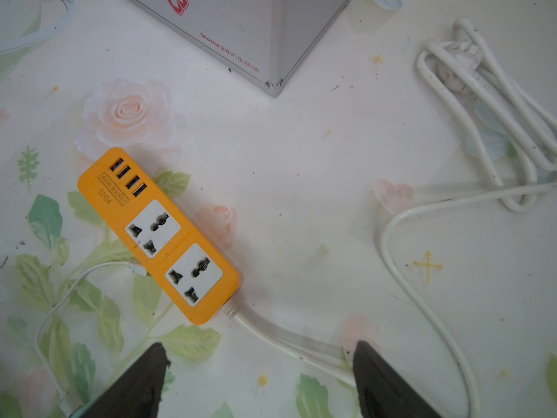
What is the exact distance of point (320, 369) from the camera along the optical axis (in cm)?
19.5

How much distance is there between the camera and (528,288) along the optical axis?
0.741ft

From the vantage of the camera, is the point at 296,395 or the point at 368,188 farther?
the point at 368,188

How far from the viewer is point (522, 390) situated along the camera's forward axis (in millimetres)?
204

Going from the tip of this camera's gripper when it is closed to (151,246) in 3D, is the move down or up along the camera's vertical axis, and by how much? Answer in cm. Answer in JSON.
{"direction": "up", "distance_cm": 2.5}

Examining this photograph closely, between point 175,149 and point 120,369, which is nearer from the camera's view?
point 120,369

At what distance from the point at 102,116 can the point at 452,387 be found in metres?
0.40

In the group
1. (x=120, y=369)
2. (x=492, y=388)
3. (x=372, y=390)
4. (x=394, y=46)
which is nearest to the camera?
(x=372, y=390)

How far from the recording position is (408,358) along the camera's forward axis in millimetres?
203

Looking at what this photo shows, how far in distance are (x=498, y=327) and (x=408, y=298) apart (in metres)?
0.08

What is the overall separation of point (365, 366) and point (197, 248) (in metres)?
0.14

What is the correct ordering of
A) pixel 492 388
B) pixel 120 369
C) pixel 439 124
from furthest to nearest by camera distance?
pixel 439 124 > pixel 492 388 > pixel 120 369

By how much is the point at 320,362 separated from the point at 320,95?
0.791 feet

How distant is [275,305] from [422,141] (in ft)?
0.70

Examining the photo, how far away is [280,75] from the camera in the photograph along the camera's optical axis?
237 mm

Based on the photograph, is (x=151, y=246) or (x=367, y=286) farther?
(x=367, y=286)

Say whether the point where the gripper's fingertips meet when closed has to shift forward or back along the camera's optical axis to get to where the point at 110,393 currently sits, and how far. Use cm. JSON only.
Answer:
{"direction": "back", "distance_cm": 3.0}

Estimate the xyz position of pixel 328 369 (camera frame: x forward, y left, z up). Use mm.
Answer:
(193, -41, -124)

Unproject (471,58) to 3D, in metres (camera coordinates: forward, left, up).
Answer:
(0.253, -0.187, 0.137)

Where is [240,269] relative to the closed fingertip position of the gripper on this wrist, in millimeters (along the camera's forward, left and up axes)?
(116, 28, 3)

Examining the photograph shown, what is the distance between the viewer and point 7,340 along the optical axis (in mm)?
177

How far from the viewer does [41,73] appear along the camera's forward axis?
242 mm

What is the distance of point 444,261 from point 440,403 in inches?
4.27

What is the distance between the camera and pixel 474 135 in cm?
24.2

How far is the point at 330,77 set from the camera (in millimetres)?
266

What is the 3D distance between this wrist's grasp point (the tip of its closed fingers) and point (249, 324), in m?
0.11

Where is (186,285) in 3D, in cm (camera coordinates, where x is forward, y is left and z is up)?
(17.2, 7.2, -5.5)
